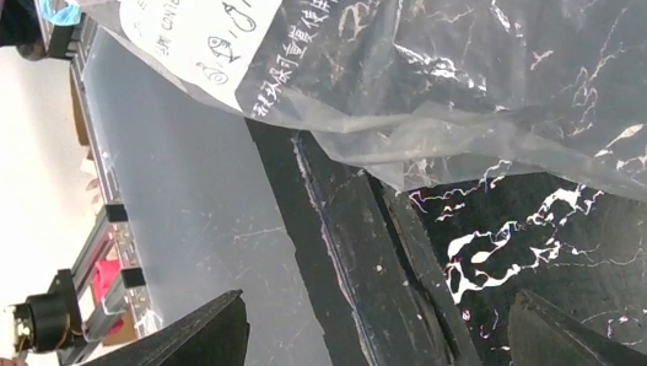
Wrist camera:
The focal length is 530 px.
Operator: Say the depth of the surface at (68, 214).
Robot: 242.0 cm
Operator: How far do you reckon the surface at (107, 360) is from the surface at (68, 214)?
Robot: 255.5 cm
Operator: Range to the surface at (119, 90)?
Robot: 85.3 cm
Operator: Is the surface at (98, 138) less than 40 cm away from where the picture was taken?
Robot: no
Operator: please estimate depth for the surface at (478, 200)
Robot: 33.8 cm
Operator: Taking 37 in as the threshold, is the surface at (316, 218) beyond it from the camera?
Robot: no
